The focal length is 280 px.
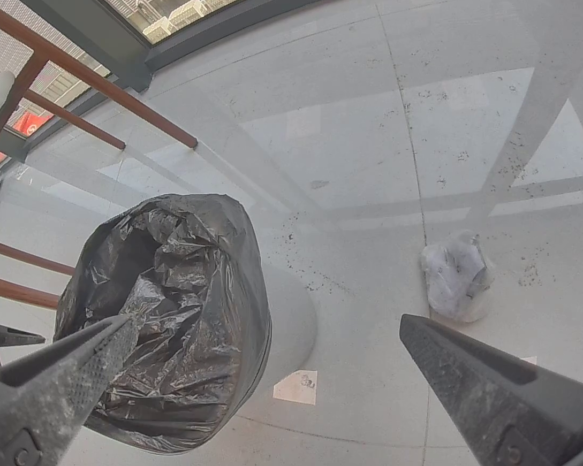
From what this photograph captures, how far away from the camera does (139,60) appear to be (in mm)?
766

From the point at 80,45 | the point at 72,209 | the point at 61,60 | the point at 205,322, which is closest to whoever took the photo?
the point at 205,322

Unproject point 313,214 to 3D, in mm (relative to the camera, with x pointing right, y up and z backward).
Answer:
(37, 31, -462)

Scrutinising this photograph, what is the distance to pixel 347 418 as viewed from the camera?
366mm

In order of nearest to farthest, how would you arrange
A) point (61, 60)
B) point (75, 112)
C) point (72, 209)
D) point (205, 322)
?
point (205, 322) → point (61, 60) → point (72, 209) → point (75, 112)

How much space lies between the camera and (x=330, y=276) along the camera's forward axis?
0.43 meters

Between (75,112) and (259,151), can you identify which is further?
(75,112)

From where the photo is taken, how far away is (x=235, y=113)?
59.6cm

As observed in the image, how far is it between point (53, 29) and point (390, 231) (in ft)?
4.00

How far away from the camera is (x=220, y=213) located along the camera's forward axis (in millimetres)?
234

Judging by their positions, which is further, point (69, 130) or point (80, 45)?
point (69, 130)

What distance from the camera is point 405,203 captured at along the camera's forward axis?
0.41 m

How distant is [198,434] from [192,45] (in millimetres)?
947

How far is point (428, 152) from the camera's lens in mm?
405

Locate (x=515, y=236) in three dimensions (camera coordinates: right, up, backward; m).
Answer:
(0.311, -0.016, -0.331)

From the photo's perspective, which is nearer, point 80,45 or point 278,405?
point 278,405

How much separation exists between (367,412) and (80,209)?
0.99 m

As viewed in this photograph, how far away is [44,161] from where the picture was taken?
1144mm

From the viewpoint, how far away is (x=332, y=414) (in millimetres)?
376

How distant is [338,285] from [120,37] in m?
0.99

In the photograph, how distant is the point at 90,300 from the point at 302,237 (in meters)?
0.32

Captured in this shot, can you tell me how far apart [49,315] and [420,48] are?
4.238 feet

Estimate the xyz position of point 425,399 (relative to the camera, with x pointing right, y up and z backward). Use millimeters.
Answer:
(180, -228, -334)
